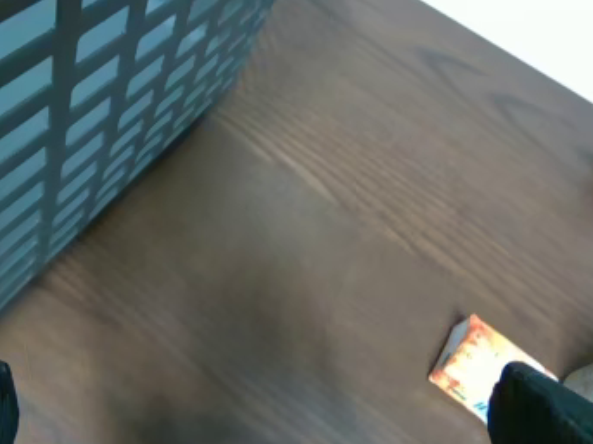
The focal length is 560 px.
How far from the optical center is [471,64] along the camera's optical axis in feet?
2.008

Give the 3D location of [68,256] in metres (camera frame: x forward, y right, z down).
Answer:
(0.349, -0.146, 0.022)

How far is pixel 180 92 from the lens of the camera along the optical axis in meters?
0.297

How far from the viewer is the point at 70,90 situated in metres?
0.177

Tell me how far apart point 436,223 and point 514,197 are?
0.098 m

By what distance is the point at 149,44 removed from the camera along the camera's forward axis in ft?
0.721

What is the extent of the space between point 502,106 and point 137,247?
0.411 metres

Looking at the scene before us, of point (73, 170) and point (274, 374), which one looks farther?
point (274, 374)

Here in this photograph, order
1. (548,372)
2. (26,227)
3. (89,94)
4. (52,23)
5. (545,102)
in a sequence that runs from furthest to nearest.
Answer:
(545,102), (548,372), (26,227), (89,94), (52,23)

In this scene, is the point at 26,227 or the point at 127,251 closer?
the point at 26,227

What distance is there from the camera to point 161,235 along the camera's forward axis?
0.380 metres

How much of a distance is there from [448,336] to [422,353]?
0.028 meters

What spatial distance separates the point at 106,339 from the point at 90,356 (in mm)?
14

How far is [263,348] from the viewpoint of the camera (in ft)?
1.198

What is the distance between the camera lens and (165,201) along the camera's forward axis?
15.56 inches

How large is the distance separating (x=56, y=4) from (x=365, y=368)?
0.307 m

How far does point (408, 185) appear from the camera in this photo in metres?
0.485

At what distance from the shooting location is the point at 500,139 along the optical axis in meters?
0.560

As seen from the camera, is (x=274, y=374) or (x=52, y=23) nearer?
(x=52, y=23)

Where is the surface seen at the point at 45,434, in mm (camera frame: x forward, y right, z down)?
(295, -135, 114)

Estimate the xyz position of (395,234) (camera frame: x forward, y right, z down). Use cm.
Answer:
(45.2, 7.7, 0.9)

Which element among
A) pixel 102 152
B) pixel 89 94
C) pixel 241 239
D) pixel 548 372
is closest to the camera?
pixel 89 94

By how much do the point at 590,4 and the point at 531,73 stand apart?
8.9 centimetres
